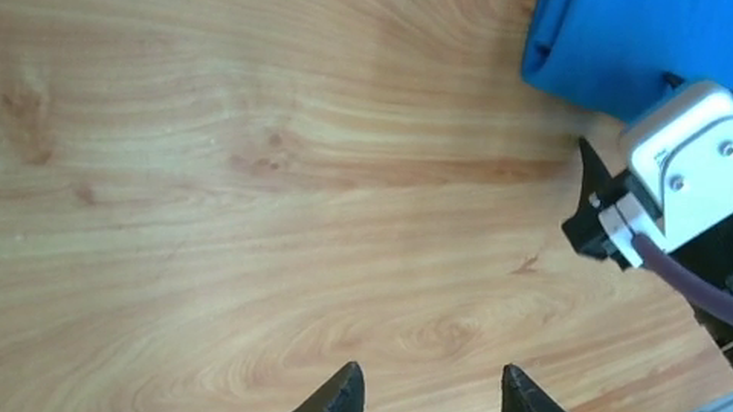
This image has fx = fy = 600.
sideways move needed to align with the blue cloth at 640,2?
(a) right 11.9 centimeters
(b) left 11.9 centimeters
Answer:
a
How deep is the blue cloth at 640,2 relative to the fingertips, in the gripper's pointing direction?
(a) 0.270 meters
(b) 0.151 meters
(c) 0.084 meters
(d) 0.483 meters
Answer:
a
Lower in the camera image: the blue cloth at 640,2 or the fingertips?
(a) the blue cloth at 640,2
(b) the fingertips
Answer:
b
